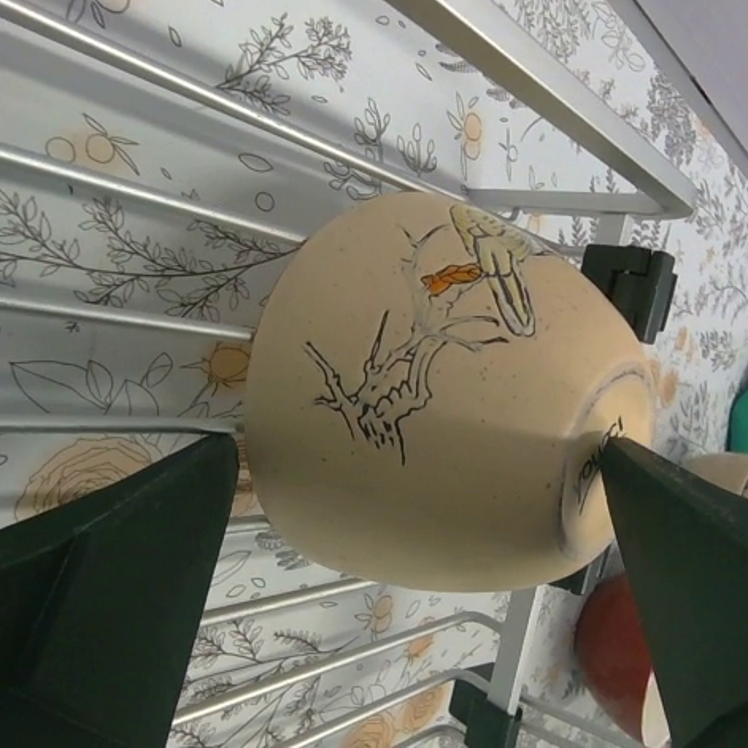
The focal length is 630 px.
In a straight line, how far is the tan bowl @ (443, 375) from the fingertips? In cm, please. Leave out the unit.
2.7

